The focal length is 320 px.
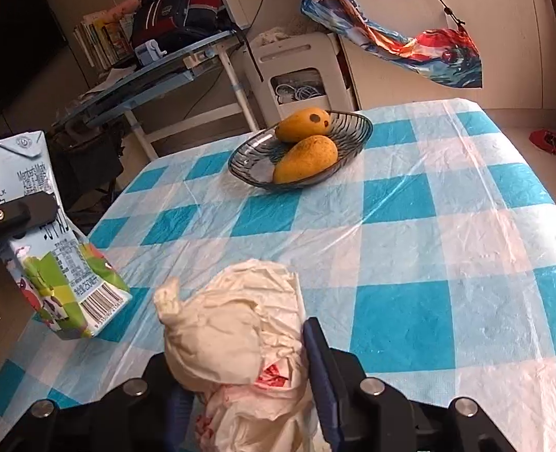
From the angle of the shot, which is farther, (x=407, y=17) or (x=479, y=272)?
(x=407, y=17)

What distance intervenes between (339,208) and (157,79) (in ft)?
3.42

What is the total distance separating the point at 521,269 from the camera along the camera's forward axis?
0.14 m

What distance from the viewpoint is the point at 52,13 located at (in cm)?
114.1

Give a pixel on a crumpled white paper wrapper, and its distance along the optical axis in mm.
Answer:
(248, 358), 85 mm

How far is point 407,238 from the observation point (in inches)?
7.66

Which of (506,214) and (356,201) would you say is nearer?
(506,214)

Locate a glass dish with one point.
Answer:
[256, 164]

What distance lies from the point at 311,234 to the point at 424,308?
0.333 ft

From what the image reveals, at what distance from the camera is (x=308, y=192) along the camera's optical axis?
0.27 meters

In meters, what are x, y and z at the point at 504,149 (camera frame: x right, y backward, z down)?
(0.203, -0.225, -0.072)

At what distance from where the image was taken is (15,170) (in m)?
0.12

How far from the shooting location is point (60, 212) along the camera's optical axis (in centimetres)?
14.7

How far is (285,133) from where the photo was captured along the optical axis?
343 mm

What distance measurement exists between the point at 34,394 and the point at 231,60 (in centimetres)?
128.6

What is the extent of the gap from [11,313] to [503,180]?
203.6cm

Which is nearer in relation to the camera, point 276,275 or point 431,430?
point 431,430

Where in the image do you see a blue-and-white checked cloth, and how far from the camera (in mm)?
[435,255], 175 mm

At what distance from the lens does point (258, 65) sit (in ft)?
3.52

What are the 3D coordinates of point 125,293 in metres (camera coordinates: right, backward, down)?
(-0.090, -0.170, 0.039)
